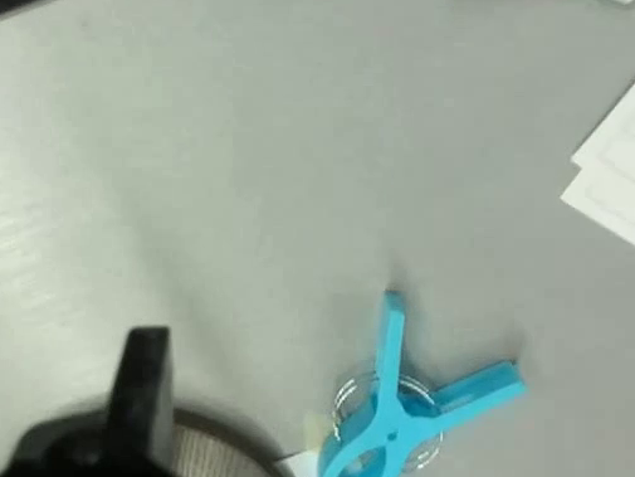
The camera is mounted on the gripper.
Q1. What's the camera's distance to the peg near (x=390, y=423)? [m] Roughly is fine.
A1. Around 0.45 m

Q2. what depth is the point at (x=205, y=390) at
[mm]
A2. Around 465 mm

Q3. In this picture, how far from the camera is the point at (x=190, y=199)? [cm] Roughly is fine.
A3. Around 43 cm

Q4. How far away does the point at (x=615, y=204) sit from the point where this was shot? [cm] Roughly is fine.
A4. Around 44 cm

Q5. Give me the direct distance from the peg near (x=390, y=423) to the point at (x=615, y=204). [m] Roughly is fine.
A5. Around 0.15 m

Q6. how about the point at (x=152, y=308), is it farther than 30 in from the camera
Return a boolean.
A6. False

